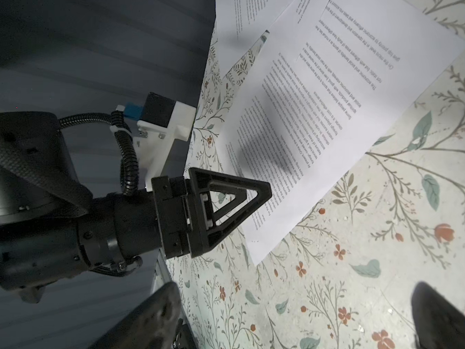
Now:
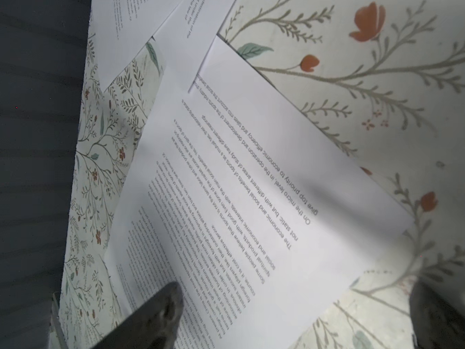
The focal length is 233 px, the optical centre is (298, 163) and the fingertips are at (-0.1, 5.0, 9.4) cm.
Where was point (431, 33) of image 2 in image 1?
out of view
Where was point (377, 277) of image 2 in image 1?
[439, 134]
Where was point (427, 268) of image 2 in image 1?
out of view
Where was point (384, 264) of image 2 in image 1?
[444, 122]
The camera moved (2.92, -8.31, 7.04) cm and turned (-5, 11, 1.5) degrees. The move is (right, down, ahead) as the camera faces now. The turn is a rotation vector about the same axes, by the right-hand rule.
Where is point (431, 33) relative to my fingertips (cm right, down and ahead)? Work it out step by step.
In image 1: out of view, so can't triangulate
Estimated depth ≈ 9.1 cm
Right of the camera ≈ 5.2 cm
Down from the camera ≈ -4.8 cm
Offset = (right, down, depth) − fingertips = (5.2, -4.8, 9.1) − (-0.1, 5.0, 9.4) = (5.3, -9.8, -0.3) cm
Between the fingers? no
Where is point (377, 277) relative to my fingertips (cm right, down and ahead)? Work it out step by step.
In image 1: (439, 134)
Lens distortion: small
Corrected for the turn = (439, 134) rotated by (5, -11, -1.5) degrees = (384, 114)
Disparity in y = 114 − 277 = -163 px
Pixels from centre = 114 − 163 = -49 px
Depth = (focal length × move down − pixels from centre × move ahead) ÷ disparity = (233 × (-8.31) − (-49) × 7.04) ÷ (-163) = (-1936.23 − (-344.96)) ÷ (-163) = -1591.27 ÷ (-163) = 9.8 cm
Right of the camera ≈ 3.4 cm
Down from the camera ≈ 4.5 cm
Offset = (right, down, depth) − fingertips = (3.4, 4.5, 9.8) − (-0.1, 5.0, 9.4) = (3.5, -0.5, 0.4) cm
Between the fingers? maybe
